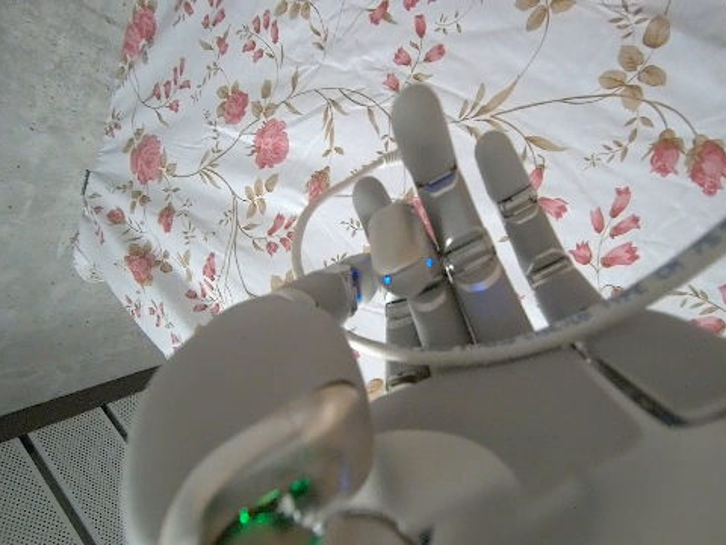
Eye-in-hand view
Operator: is the spot at column 354, row 70 nearer to camera compared to the spot at column 100, row 401
Robot: yes
Operator: Checking: how far is the spot at column 578, row 82 from my camera right now in millimeters?
Robot: 295 mm
Operator: The spot at column 200, row 85 closer than the spot at column 404, row 21?
Robot: no
Operator: What distance is the spot at column 636, row 177 from the camera at in millimeters?
Robot: 273 mm
Operator: distance camera the spot at column 263, row 82
Report lengths in millimeters.
Robot: 470 mm
